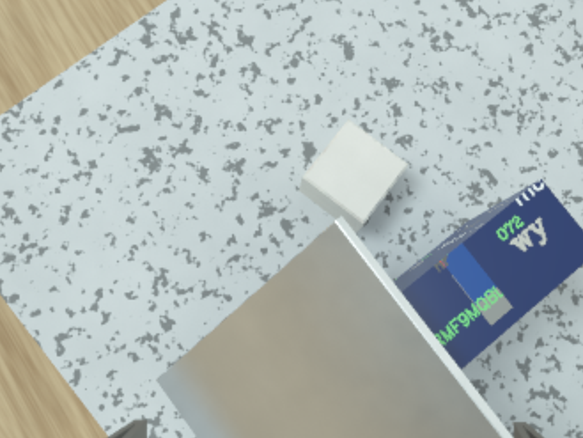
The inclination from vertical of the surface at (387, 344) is 34 degrees.
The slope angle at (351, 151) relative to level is 0 degrees.
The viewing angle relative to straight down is 9 degrees.
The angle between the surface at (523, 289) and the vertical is 90 degrees.
